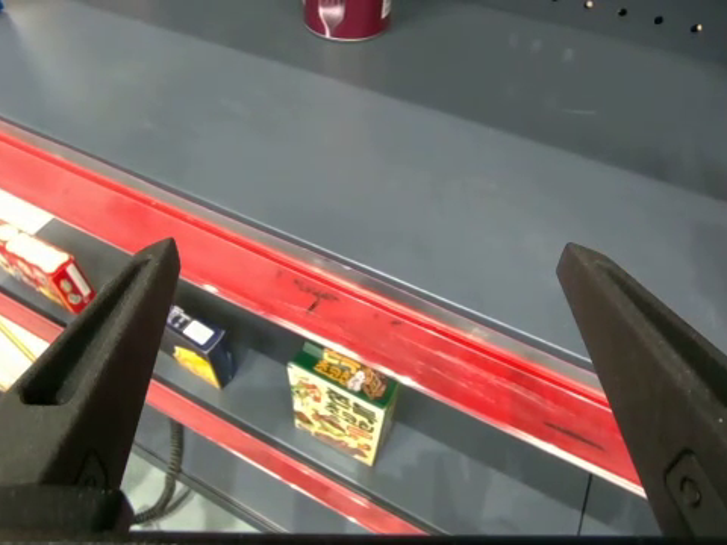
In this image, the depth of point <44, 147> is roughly 0.29 m.
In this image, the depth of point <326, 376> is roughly 0.48 m.
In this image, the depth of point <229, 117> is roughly 0.31 m.
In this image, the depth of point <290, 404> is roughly 0.62 m.
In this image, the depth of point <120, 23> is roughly 0.37 m.
